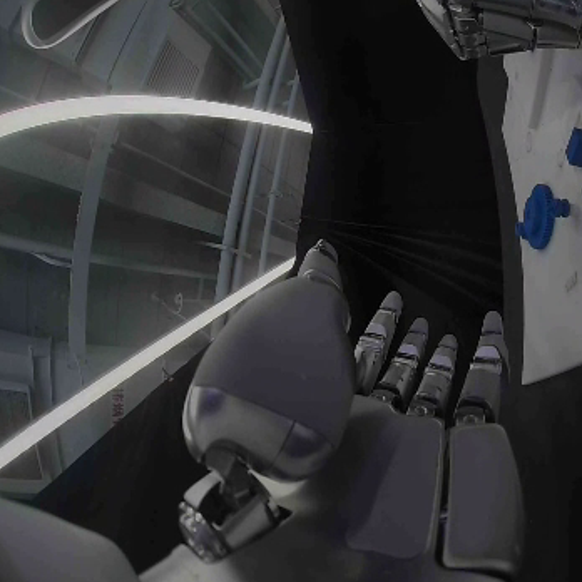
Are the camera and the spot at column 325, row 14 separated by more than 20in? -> yep
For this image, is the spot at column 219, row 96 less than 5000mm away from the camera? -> yep
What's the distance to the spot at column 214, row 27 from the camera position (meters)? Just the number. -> 1.820
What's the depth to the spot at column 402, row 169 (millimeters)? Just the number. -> 1170
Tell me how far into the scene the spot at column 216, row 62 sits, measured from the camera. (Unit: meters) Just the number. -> 2.014
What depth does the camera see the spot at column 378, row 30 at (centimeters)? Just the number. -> 84.7
